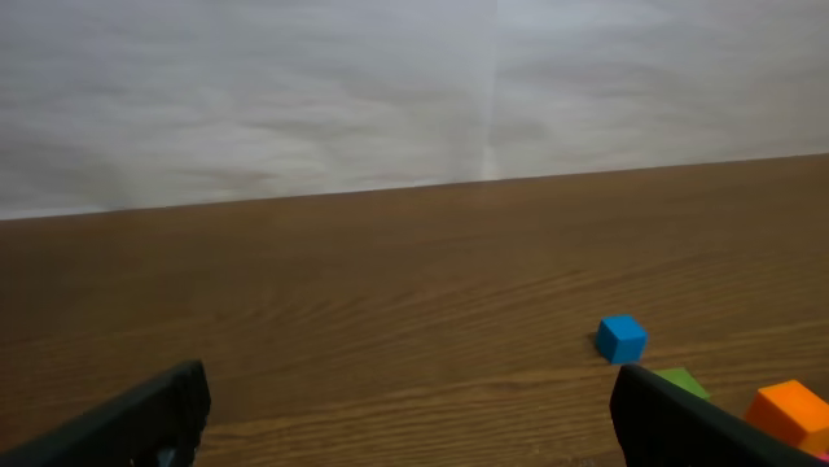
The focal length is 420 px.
How much up-down offset separates the orange cube at (793, 414) from the TCP's approach line in the tool frame? Roughly is fine.
=> down: 117 mm
What is the forward (approach-axis) distance from the jaw tips to the blue cube at (622, 339)? Roughly is fine.
=> approx. 195 mm
In gripper-forward terms, how far away is the orange cube at (793, 414) from the tips? Roughly is fine.
=> approx. 105 mm
Looking at this frame, should the TCP go left to align with the orange cube at (793, 414)? Yes or no?
=> no
Left or right: where is the blue cube at (622, 339) relative to the jaws?
=> right
